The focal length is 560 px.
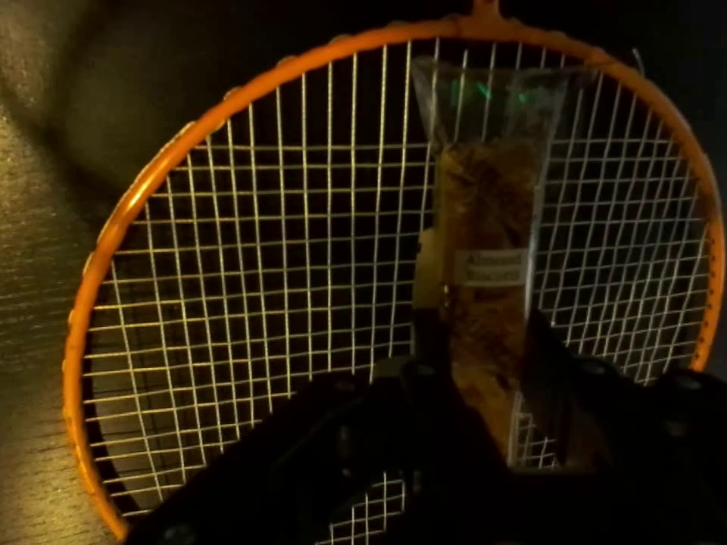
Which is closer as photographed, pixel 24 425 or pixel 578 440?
pixel 578 440

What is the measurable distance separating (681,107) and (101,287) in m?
0.239

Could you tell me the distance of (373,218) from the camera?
8.25 inches

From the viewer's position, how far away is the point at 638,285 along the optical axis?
0.257 meters

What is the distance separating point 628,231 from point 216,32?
18.6 cm

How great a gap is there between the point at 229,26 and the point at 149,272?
0.286 ft

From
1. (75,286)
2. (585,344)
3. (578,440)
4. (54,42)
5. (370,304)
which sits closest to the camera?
(578,440)

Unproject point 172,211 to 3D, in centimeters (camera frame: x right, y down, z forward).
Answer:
(-6.5, -2.1, 19.0)

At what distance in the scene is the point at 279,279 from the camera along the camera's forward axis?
0.211m

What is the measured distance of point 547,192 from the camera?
22.3cm

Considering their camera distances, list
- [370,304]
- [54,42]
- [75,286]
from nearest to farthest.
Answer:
1. [54,42]
2. [75,286]
3. [370,304]

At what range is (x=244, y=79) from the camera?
7.25 inches

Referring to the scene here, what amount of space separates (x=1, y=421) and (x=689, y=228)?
0.965 ft

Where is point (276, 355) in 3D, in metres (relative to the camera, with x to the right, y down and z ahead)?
(-0.035, 0.033, 0.223)

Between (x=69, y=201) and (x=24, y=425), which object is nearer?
(x=69, y=201)

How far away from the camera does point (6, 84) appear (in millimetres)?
168

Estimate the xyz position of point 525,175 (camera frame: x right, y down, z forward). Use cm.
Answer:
(4.1, -2.4, 13.9)

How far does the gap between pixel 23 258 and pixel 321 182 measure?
0.102m

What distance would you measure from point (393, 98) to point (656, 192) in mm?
124

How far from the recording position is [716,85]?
0.230 m

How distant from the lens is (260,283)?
208 millimetres

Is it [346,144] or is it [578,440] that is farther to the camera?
[346,144]

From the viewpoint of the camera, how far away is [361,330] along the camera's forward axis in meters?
0.227
